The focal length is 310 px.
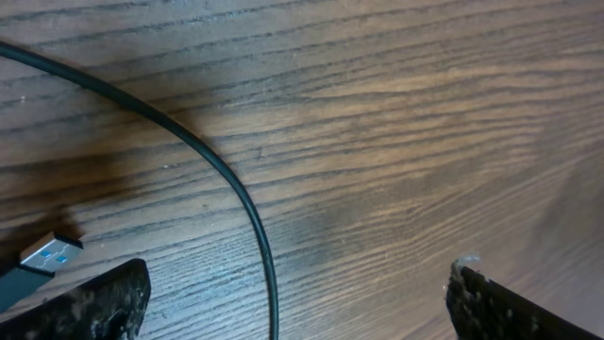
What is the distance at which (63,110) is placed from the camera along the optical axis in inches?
3.99

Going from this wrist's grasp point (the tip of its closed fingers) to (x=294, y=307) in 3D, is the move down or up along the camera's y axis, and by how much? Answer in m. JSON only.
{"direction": "down", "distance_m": 0.038}

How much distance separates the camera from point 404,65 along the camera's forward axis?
149 millimetres

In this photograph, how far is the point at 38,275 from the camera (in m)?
0.105

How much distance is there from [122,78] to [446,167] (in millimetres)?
167

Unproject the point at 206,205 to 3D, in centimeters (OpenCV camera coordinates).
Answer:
(-4.0, 1.5, 12.9)

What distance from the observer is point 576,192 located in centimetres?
24.3

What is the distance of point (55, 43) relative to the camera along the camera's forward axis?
0.315 feet

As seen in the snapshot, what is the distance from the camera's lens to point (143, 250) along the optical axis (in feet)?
0.406

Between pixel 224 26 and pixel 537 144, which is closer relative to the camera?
pixel 224 26

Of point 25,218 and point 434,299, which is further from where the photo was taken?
point 434,299

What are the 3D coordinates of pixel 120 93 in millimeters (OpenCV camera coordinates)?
(-63, -27, 105)

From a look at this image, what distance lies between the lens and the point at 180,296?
0.442 feet

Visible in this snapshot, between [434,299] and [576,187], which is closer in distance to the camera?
[434,299]

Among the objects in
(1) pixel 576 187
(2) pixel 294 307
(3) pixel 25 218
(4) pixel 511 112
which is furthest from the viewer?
(1) pixel 576 187

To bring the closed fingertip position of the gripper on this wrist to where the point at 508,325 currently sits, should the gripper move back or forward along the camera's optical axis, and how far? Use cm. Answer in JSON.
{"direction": "back", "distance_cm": 2.6}

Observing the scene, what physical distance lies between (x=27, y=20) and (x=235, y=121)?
0.228ft

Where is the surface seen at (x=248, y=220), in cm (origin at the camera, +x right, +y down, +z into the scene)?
(-2.4, 2.2, 13.8)

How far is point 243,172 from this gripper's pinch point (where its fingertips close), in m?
0.055

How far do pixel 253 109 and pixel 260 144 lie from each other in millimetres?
15

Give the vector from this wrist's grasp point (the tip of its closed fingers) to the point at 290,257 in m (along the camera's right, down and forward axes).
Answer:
(-0.005, 0.009, 0.057)

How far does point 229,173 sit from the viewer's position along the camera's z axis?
12.8cm

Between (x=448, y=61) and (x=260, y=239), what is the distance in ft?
0.432

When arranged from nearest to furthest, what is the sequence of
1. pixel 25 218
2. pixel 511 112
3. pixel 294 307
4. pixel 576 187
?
1. pixel 25 218
2. pixel 294 307
3. pixel 511 112
4. pixel 576 187

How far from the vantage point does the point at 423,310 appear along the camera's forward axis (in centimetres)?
20.6

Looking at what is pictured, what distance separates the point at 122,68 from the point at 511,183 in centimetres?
23.2

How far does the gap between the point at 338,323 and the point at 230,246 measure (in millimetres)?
86
